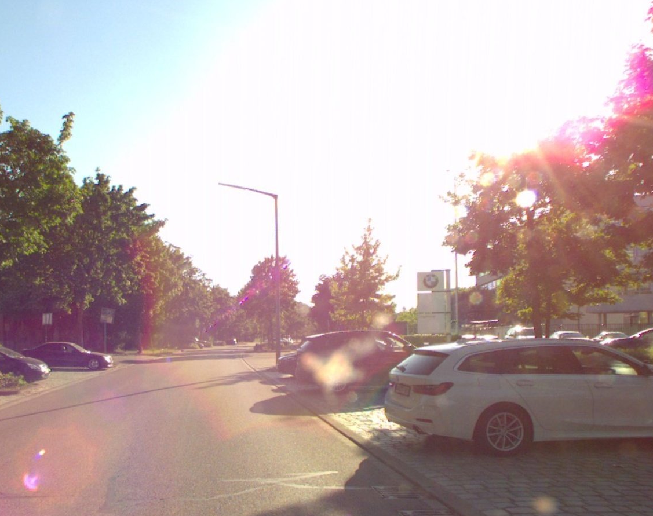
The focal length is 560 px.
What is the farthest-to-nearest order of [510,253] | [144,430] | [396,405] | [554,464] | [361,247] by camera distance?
[361,247]
[510,253]
[144,430]
[396,405]
[554,464]

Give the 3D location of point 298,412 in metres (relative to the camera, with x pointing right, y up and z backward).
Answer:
(-0.60, -3.10, -11.32)

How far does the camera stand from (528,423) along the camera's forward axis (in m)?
7.71

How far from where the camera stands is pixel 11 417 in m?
10.4

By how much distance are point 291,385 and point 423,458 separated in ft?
34.8

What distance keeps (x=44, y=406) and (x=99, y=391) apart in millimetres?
3305

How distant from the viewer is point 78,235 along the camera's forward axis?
2888 centimetres

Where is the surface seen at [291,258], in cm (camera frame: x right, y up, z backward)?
(-437, -16, -6409)

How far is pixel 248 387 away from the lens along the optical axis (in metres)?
16.7

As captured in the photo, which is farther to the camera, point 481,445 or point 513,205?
point 513,205

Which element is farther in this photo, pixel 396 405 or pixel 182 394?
pixel 182 394

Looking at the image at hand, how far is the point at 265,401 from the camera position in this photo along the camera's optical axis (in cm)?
1330

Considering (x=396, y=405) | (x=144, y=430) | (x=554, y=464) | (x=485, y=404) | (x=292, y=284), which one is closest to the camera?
(x=554, y=464)

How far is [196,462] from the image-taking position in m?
6.55

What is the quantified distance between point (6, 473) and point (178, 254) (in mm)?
64929

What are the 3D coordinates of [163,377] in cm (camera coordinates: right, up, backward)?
(-637, -453, -2080)

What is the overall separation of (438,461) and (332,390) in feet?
26.8

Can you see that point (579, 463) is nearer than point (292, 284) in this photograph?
Yes

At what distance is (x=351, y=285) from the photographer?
4074 cm

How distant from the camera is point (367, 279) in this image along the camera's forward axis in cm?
3987

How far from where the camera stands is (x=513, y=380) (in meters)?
7.69

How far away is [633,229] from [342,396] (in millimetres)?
7457

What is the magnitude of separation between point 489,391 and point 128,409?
7.48 m
